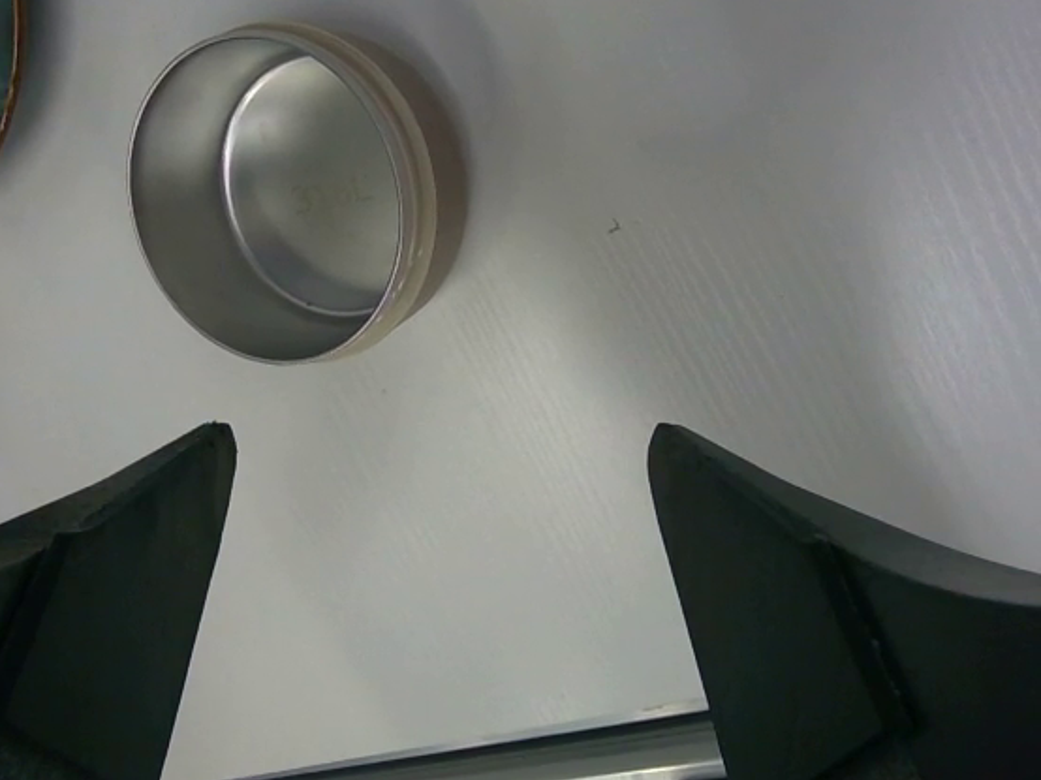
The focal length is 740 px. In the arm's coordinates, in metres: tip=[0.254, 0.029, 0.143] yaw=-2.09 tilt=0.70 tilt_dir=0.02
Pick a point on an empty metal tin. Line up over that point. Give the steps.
Empty metal tin: pixel (290, 196)
Where the gripper would land: (588, 302)
Offset right in the image ≈ -0.120 m
Offset up in the image ≈ 0.035 m
Image right, in the arm's axes = (cos(yaw), sin(yaw)) = (cos(-2.09), sin(-2.09)) = (-0.496, -0.868)
Image up, in the arm's axes = (-sin(yaw), cos(yaw)) = (0.868, -0.496)
Move = offset right × image right + offset up × image up = -0.120 × (-0.496, -0.868) + 0.035 × (0.868, -0.496) = (0.090, 0.087) m
New position = tip + move = (0.254, 0.029) + (0.090, 0.087) = (0.344, 0.116) m
Length of the move = √(0.090² + 0.087²) = 0.125 m
Lined up before the move (within 0.02 m)? 0.125 ≥ 0.02, so no
